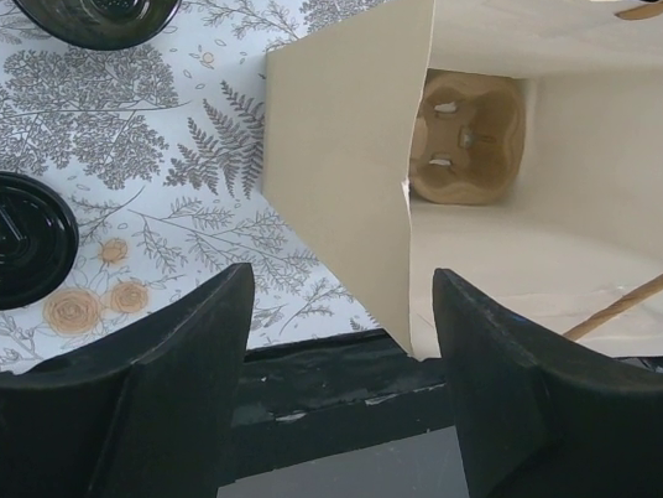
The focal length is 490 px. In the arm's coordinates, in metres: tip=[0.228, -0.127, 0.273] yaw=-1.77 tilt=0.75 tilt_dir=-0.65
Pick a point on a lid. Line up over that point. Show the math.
Lid: at (17, 227)
Going straight down, the gripper lands at: (224, 177)
Error right in the picture ≈ -0.140 m
Error up in the picture ≈ -0.024 m
Picture right, in the arm's axes = (cos(yaw), sin(yaw)) = (cos(-1.77), sin(-1.77)) = (-0.198, -0.980)
Picture up, in the arm's axes = (-sin(yaw), cos(yaw)) = (0.980, -0.198)
Move = error right × picture right + error up × picture up = -0.140 × (-0.198, -0.980) + (-0.024) × (0.980, -0.198) = (0.004, 0.142) m
Goal = tip + move = (0.228, -0.127) + (0.004, 0.142) = (0.232, 0.015) m
Distance to move = √(0.004² + 0.142²) = 0.142 m
Lined up to begin with (within 0.02 m)? 0.142 ≥ 0.02, so no
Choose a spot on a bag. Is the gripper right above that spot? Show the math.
Bag: at (631, 190)
Going straight down, the gripper lands at: (224, 177)
Error right in the picture ≈ 0.232 m
Error up in the picture ≈ 0.001 m
Picture right, in the arm's axes = (cos(yaw), sin(yaw)) = (cos(-1.77), sin(-1.77)) = (-0.198, -0.980)
Picture up, in the arm's axes = (-sin(yaw), cos(yaw)) = (0.980, -0.198)
Move = error right × picture right + error up × picture up = 0.232 × (-0.198, -0.980) + 0.001 × (0.980, -0.198) = (-0.045, -0.228) m
Goal = tip + move = (0.228, -0.127) + (-0.045, -0.228) = (0.183, -0.355) m
Distance to move = √((-0.045)² + (-0.228)²) = 0.232 m
Lined up (within 0.02 m)? 0.232 ≥ 0.02, so no
